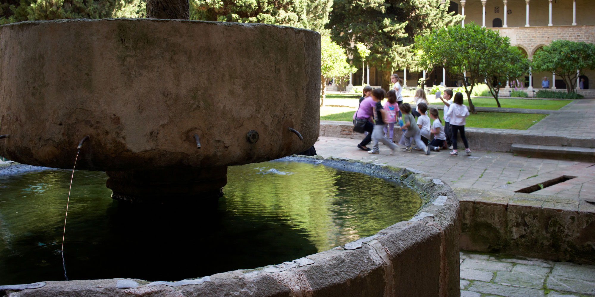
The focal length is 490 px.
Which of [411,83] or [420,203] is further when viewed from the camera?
[411,83]

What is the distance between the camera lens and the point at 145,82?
2348 millimetres

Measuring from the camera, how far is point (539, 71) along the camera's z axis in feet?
96.2

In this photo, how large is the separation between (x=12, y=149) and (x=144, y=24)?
3.32 ft

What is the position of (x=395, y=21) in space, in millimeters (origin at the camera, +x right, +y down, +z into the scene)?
(5688, -7384, 28297)

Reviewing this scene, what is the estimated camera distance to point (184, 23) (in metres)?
2.39

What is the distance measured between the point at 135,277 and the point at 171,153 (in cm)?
63

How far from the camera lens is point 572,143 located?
27.7 ft

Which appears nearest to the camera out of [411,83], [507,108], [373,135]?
[373,135]

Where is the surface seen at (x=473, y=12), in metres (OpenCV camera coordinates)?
(13.90, -10.71, 38.34)

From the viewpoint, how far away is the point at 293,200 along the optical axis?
3.76 metres

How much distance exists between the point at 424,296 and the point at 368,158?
231 inches

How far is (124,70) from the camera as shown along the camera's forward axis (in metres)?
2.34

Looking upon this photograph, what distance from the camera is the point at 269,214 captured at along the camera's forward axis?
3.38 meters

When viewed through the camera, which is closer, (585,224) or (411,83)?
(585,224)

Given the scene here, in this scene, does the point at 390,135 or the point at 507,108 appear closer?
the point at 390,135

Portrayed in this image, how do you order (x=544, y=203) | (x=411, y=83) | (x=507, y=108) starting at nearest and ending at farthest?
(x=544, y=203), (x=507, y=108), (x=411, y=83)

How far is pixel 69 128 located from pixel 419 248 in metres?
1.80

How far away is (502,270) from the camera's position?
3846mm

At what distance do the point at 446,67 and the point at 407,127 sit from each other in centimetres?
801

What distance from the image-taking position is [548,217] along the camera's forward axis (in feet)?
12.8

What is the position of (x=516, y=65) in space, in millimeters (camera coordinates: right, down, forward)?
(7185, -2723, 15922)

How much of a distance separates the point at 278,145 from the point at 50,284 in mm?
1410
